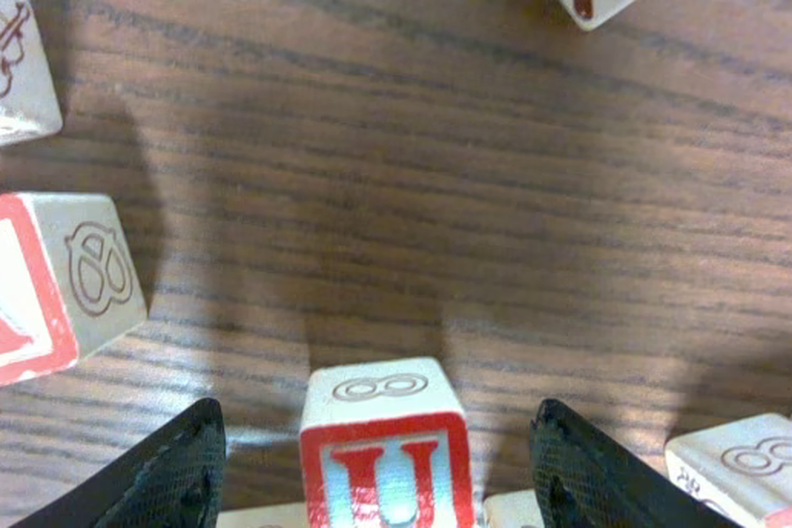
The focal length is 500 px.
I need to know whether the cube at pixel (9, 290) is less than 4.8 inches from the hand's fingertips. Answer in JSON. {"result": true}
